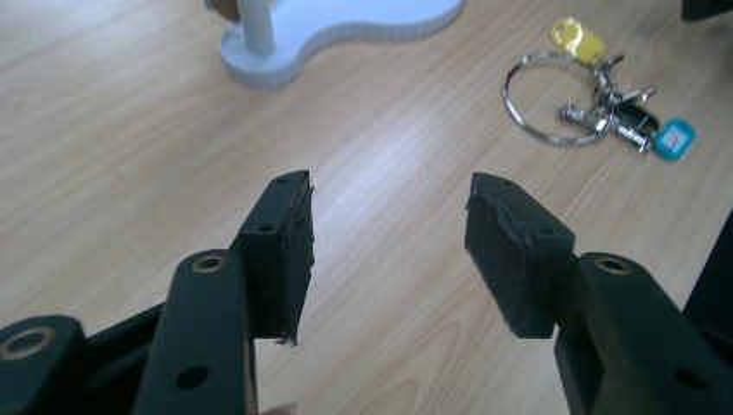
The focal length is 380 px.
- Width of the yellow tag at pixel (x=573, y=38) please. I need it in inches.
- 0.9 inches
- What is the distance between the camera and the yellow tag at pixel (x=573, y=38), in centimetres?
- 31.8 centimetres
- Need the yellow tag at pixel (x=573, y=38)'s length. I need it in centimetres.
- 4.4 centimetres
